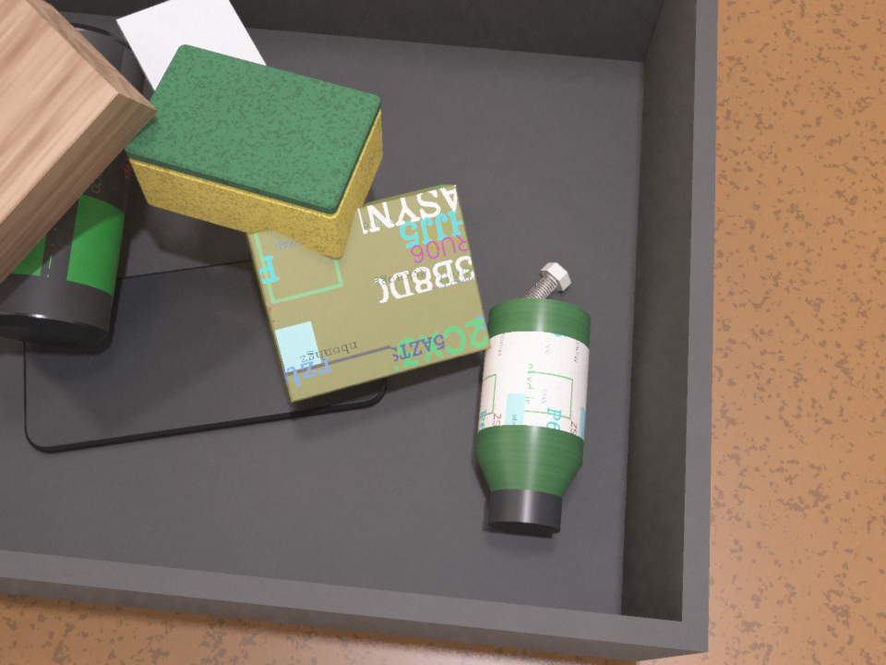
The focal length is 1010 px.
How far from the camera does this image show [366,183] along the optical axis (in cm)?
41.5

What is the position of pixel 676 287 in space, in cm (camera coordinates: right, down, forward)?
(8.6, -1.7, 37.4)

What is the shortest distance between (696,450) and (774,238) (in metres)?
0.19

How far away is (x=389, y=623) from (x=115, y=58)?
26.7 centimetres

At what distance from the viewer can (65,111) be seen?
0.35 metres

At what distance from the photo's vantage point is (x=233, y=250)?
0.48m

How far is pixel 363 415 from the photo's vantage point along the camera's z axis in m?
0.46

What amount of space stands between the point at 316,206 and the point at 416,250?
0.06 meters

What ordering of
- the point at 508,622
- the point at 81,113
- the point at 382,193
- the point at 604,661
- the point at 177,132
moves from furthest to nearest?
the point at 382,193 → the point at 604,661 → the point at 177,132 → the point at 81,113 → the point at 508,622

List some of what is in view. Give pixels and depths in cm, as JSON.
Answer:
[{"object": "sponge", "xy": [258, 149], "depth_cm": 38.5}, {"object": "box", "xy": [373, 295], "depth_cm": 41.7}]

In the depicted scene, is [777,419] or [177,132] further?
[777,419]

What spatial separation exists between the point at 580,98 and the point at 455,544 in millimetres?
231

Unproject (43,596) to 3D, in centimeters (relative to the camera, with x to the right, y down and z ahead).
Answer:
(-16.4, 10.8, 41.7)

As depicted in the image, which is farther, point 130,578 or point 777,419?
point 777,419

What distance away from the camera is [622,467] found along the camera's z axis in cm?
44.9

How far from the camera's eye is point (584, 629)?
314 millimetres

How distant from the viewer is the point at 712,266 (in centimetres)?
35.4

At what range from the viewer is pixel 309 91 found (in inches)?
15.64
